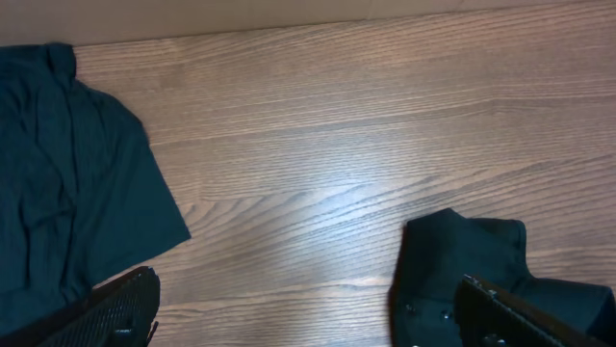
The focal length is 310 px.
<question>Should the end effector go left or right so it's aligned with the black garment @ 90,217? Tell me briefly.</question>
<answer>My answer: left.</answer>
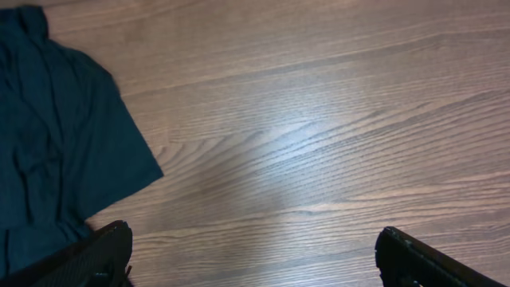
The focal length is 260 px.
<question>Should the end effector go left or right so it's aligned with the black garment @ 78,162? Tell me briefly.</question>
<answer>My answer: left.</answer>
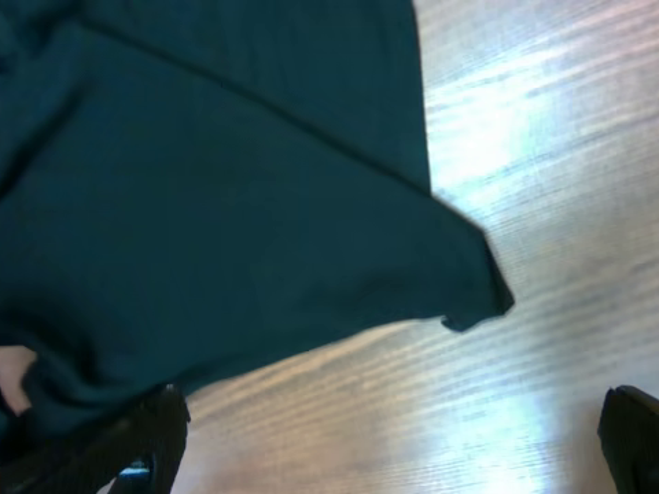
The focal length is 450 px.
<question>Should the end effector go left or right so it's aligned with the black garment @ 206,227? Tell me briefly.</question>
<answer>My answer: left.</answer>
